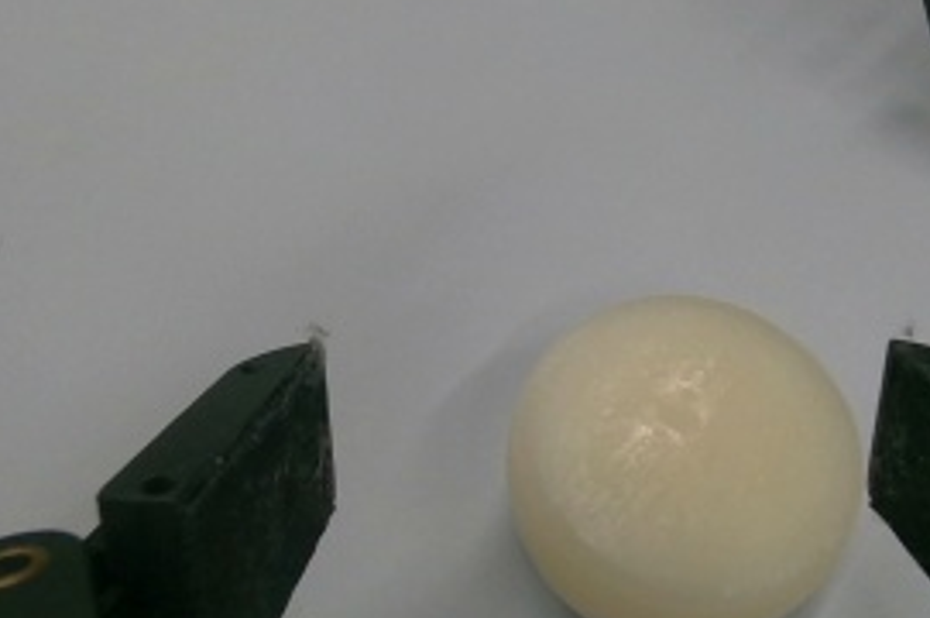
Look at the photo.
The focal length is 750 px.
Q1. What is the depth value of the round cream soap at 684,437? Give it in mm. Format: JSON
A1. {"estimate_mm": 137}

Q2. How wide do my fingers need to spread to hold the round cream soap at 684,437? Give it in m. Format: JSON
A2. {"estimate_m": 0.064}

